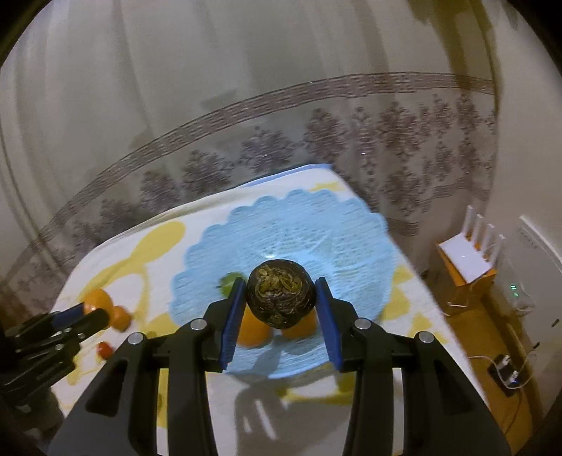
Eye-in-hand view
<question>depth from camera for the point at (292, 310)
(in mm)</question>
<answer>107mm</answer>
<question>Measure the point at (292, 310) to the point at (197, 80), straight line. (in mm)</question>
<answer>494mm</answer>
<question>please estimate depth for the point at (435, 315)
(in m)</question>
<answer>0.144m</answer>
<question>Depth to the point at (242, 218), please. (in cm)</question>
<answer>27.5cm</answer>
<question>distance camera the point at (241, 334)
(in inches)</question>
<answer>6.3in</answer>
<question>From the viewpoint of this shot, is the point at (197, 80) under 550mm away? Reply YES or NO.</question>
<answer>YES</answer>
